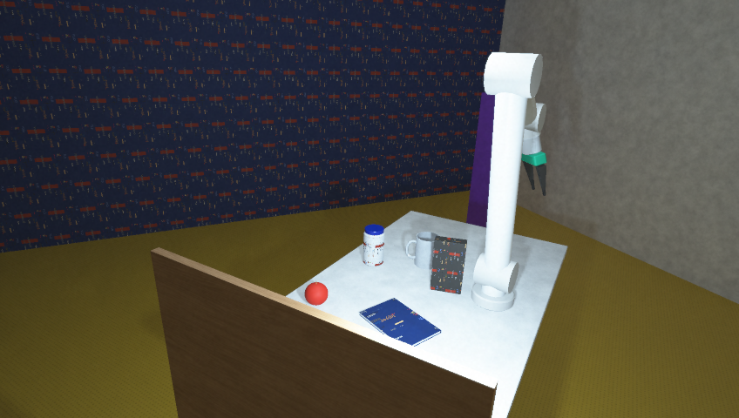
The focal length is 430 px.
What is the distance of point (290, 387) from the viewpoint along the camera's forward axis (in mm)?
789

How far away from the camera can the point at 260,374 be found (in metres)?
0.83

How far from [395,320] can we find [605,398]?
137.9cm

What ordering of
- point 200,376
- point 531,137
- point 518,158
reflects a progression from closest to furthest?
point 200,376, point 518,158, point 531,137

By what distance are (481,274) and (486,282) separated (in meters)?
0.03

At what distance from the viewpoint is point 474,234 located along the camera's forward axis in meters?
1.83

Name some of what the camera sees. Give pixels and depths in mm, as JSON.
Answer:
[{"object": "book", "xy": [400, 322], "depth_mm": 1205}, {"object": "jar", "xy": [373, 245], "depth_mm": 1493}, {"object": "mug", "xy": [423, 249], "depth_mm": 1501}, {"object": "box", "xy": [448, 264], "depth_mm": 1347}]

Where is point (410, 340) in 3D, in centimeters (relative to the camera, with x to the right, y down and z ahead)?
(10.8, 35.0, 113.4)

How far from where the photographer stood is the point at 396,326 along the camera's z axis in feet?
3.89

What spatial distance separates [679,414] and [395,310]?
5.150 ft

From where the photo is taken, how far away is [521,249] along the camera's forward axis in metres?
1.70

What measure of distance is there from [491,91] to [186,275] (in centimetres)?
79.9

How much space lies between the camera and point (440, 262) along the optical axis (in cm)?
135.2

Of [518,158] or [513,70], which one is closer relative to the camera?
[513,70]

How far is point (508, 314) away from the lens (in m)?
1.27

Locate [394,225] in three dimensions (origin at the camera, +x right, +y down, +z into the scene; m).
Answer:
(0.110, 0.075, 1.889)

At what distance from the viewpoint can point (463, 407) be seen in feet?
1.96

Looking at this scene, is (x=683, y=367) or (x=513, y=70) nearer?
(x=513, y=70)
